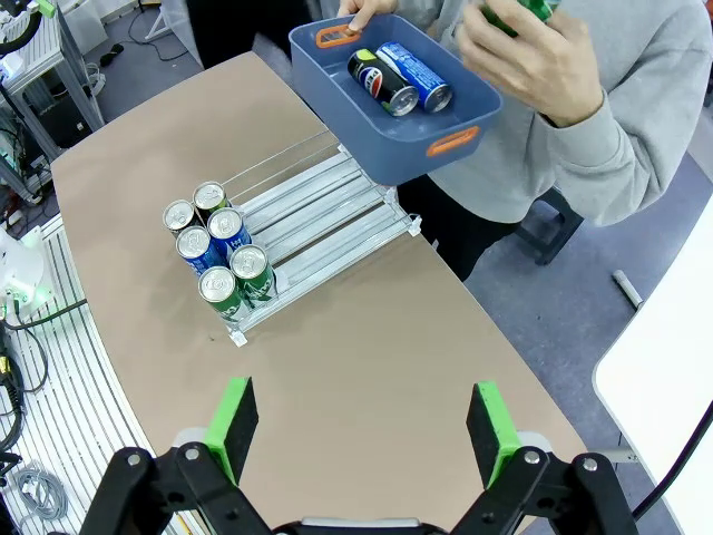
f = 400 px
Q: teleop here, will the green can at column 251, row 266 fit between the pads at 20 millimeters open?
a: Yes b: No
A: b
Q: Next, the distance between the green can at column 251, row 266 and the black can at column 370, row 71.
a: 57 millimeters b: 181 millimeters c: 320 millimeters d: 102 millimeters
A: c
